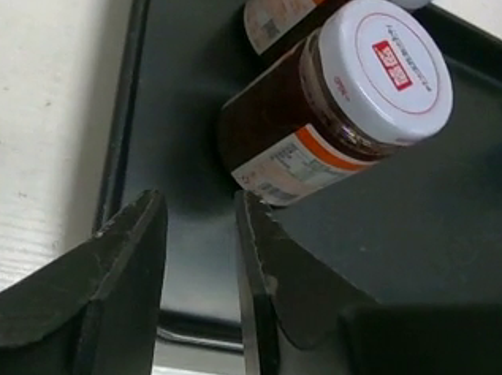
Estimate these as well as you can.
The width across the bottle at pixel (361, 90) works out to 5.8 centimetres.
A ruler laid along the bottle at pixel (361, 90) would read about 10.6 centimetres.
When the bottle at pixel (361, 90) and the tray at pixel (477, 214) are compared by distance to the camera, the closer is the bottle.
